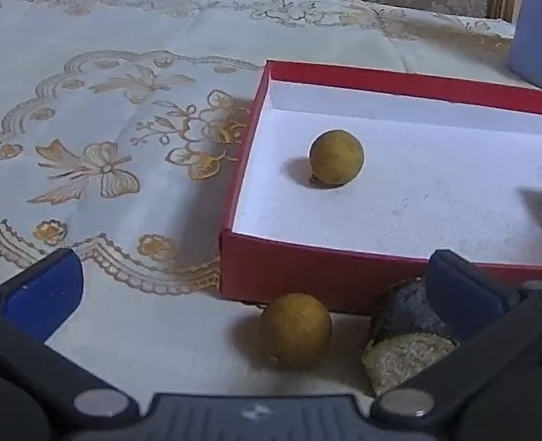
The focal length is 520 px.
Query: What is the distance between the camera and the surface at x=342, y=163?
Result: Around 10.4 in.
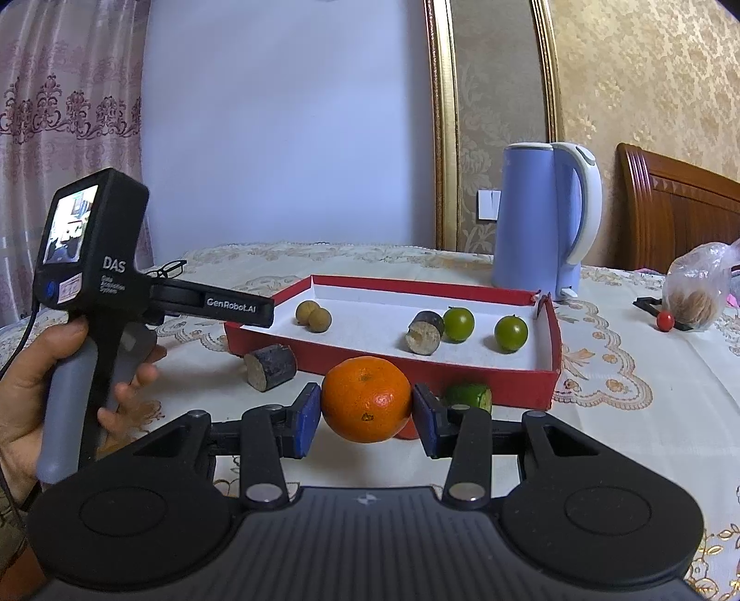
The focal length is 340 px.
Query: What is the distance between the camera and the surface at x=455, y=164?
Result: Around 36.6 in.
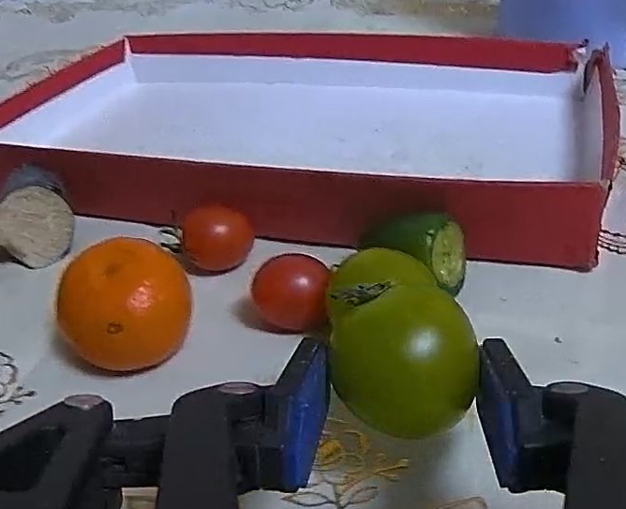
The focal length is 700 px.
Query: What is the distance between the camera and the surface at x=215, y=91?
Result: Around 17.4 in.
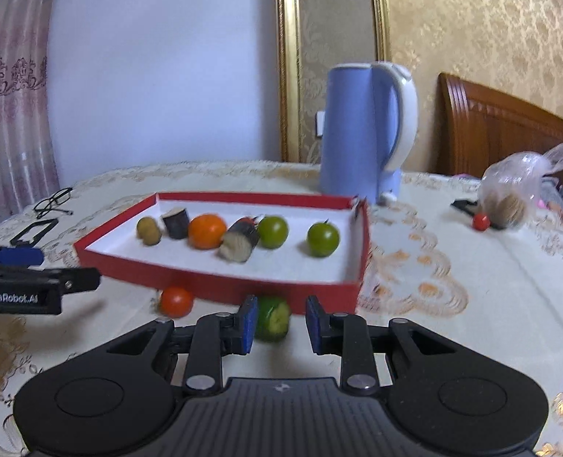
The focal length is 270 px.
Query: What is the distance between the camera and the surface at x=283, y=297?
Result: Around 7.7 in.
